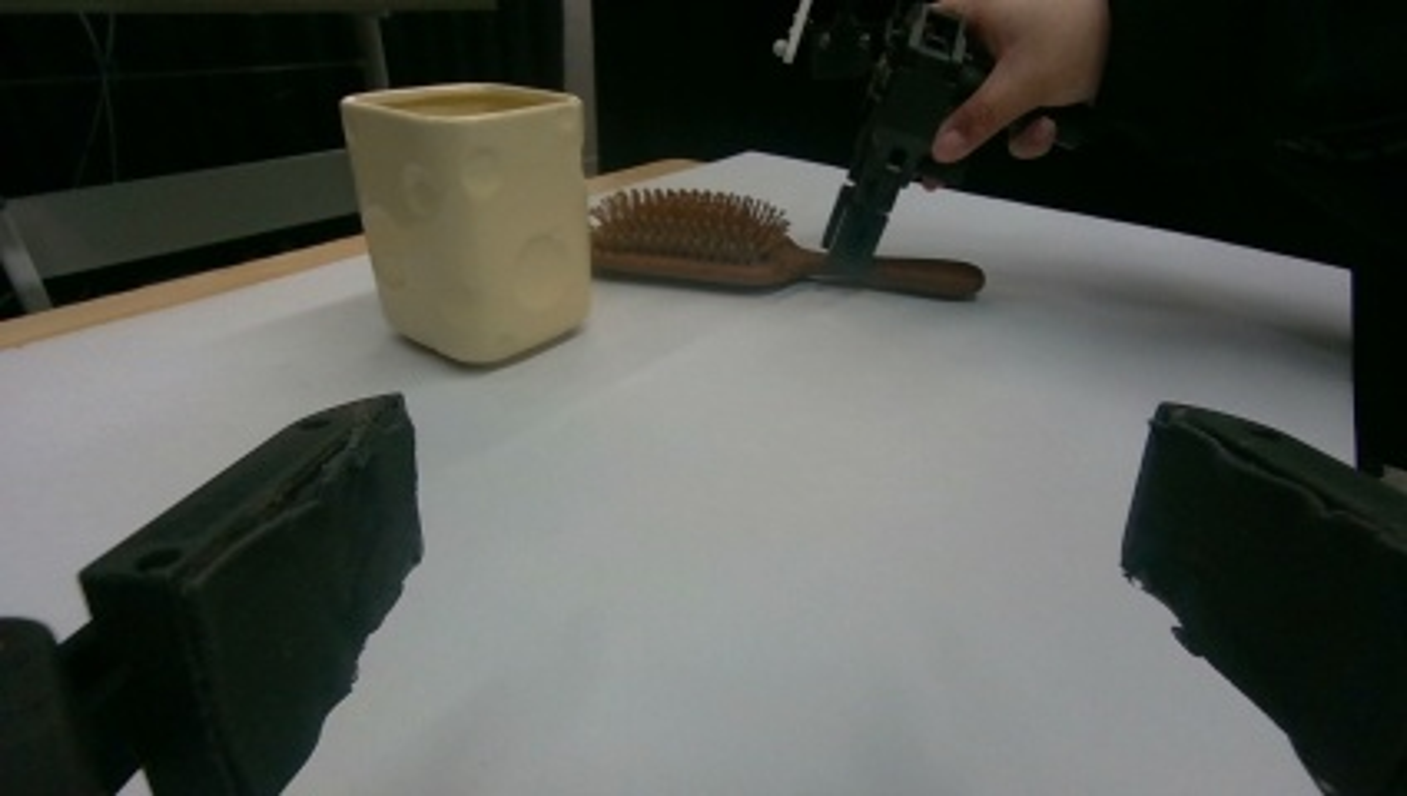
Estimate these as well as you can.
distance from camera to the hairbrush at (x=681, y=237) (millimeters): 403
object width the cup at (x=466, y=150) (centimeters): 9.6
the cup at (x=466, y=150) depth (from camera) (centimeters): 27.6
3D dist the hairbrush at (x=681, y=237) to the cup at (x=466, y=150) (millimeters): 150
